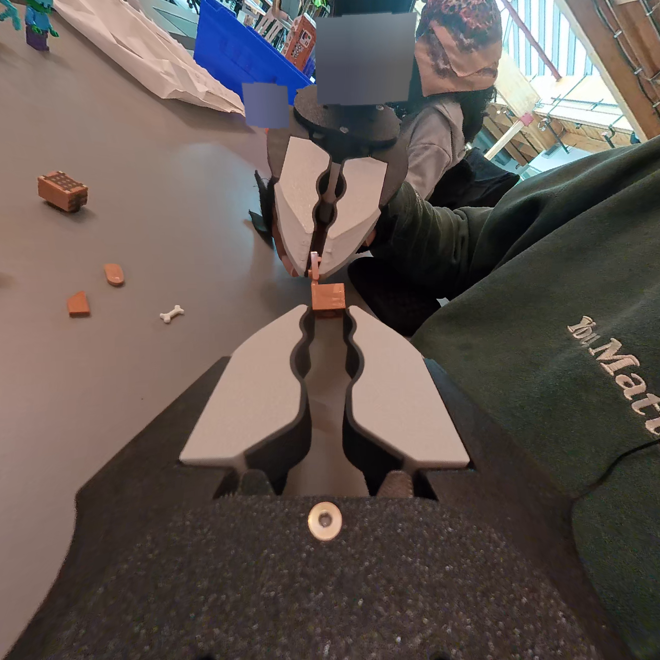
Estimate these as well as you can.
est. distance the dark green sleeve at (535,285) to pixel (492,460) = 255 millimetres
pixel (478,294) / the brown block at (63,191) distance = 337 millimetres
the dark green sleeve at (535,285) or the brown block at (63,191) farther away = the dark green sleeve
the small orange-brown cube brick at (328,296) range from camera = 134 millimetres
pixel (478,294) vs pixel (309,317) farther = pixel (478,294)
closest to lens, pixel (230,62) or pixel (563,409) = pixel (563,409)
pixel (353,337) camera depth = 103 millimetres
